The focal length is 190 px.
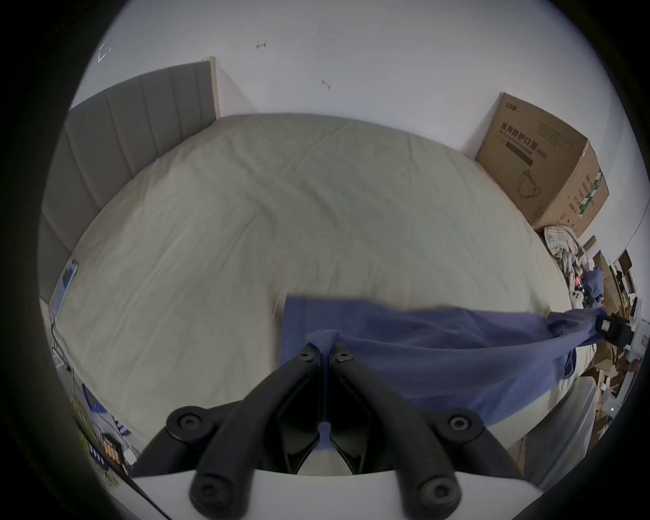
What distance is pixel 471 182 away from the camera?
52.2cm

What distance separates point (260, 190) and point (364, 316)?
28.5cm

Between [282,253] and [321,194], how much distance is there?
0.151 m

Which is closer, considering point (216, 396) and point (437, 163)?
point (216, 396)

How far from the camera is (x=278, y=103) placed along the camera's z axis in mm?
750

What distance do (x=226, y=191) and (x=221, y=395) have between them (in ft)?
1.101

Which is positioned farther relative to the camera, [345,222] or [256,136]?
[256,136]

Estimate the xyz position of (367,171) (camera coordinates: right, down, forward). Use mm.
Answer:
(99, -213, 418)

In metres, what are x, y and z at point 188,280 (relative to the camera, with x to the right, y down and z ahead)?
(-0.181, 0.026, 0.211)

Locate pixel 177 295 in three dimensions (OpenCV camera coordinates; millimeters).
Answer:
(-190, 45, 196)

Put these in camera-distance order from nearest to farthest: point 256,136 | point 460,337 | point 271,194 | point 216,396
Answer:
point 216,396 < point 460,337 < point 271,194 < point 256,136

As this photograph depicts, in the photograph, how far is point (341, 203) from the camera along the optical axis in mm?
328

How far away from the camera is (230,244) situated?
252 mm

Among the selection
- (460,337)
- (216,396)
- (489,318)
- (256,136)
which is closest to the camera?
(216,396)

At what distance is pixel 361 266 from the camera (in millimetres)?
253

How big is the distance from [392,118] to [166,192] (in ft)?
3.318

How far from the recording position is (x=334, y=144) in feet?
1.675

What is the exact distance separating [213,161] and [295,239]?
36.6cm

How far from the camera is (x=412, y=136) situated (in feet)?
2.436

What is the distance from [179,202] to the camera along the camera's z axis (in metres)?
0.300

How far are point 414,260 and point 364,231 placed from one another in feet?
0.294

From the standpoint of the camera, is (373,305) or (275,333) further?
(373,305)

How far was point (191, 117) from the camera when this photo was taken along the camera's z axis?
556 millimetres
